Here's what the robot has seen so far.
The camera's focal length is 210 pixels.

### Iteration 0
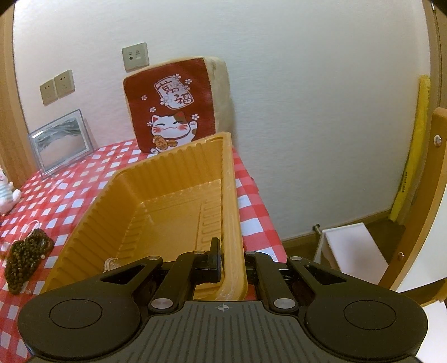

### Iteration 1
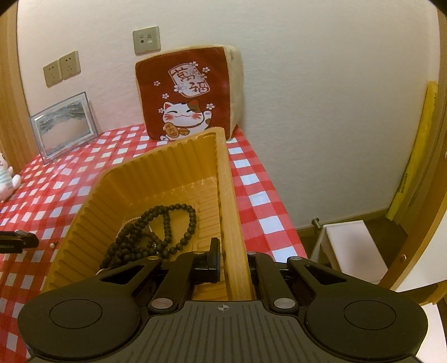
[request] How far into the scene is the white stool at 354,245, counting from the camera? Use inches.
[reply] roughly 28.8 in
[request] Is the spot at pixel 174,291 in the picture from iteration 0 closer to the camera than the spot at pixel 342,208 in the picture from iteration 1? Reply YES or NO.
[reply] YES
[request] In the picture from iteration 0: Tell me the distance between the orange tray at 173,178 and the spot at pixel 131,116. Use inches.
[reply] roughly 12.2 in
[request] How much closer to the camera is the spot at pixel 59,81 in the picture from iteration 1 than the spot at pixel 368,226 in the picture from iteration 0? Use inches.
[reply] 23.8 in
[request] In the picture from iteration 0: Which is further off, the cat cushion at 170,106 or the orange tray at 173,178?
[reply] the cat cushion
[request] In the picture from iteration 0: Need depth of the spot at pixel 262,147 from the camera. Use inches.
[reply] roughly 31.2 in
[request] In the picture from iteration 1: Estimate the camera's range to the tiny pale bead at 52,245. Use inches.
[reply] roughly 10.3 in
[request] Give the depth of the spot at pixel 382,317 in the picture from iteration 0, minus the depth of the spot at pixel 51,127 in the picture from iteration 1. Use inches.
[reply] -17.8 in
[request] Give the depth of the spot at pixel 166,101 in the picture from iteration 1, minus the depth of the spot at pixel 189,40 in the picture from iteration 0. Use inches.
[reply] -3.3 in
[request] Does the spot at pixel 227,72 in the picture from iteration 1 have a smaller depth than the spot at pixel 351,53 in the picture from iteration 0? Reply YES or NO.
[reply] YES
